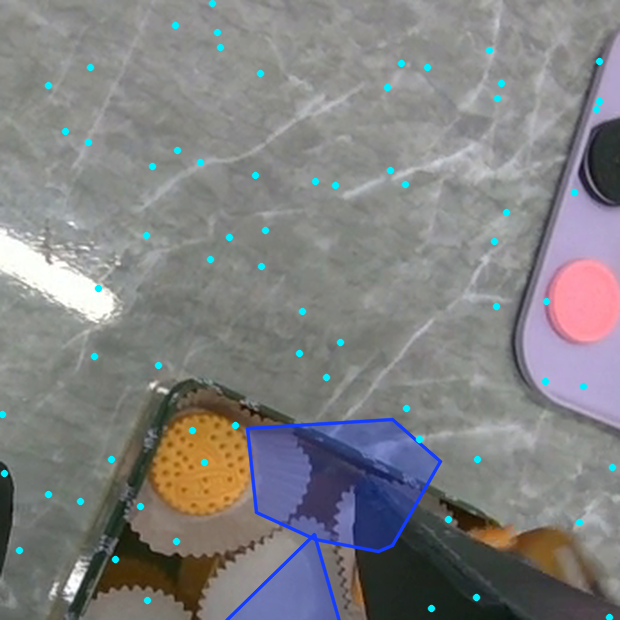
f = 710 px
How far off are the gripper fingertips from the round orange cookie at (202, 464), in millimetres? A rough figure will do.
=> 173 mm
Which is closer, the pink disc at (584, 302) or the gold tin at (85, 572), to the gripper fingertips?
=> the gold tin
